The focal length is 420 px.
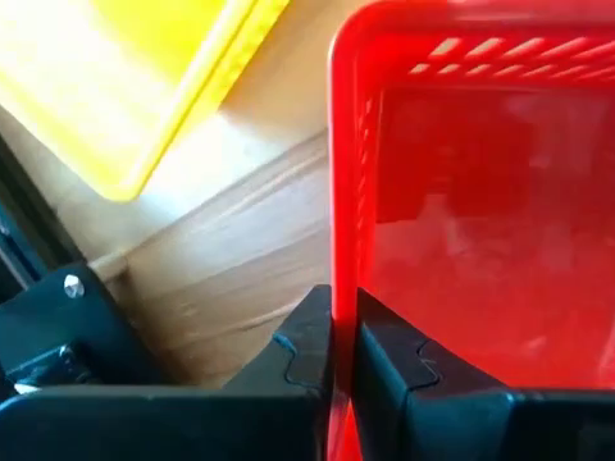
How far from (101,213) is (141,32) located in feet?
0.268

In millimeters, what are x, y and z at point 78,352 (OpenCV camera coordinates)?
(-106, 57, 191)

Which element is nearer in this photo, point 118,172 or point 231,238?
point 118,172

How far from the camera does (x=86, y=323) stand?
18.6cm

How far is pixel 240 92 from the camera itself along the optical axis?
15.0cm

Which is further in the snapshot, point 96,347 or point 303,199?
point 96,347

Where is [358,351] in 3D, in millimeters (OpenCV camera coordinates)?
(10, 24, 83)

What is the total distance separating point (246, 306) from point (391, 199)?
0.082m

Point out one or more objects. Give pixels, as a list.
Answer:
- yellow plastic mesh basket [113,77]

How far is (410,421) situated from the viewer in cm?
5.8

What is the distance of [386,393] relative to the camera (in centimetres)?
6.8

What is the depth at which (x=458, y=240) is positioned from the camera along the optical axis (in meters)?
0.143

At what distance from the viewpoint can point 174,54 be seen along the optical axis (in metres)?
0.151

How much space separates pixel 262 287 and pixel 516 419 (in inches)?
5.79

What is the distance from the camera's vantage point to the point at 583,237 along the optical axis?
13.6 cm

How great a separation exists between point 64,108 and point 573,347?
0.191 metres

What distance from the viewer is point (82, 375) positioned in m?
0.189

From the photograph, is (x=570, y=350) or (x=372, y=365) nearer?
(x=372, y=365)
